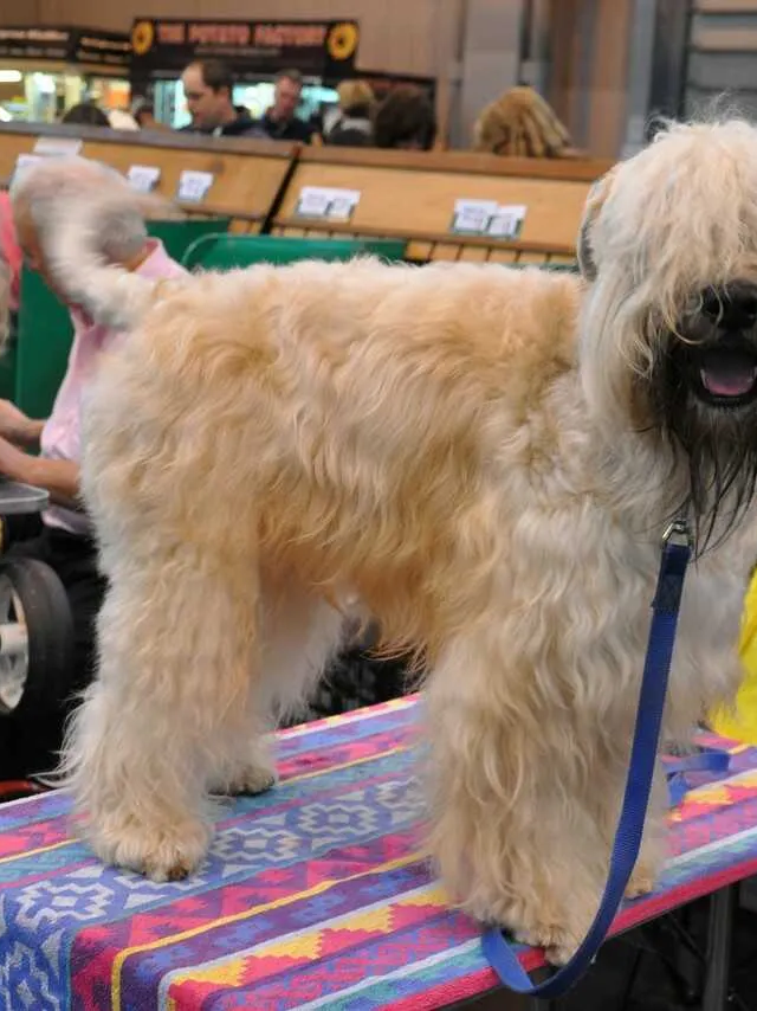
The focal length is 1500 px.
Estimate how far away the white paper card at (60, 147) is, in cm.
630.9
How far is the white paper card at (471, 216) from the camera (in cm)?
534.8
